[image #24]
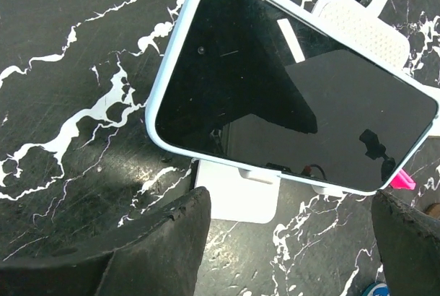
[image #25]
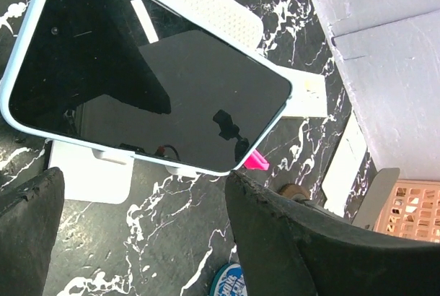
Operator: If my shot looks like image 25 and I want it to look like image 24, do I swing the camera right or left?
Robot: left
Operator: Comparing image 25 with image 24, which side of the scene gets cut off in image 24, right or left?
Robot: right
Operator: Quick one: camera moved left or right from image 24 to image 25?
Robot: right
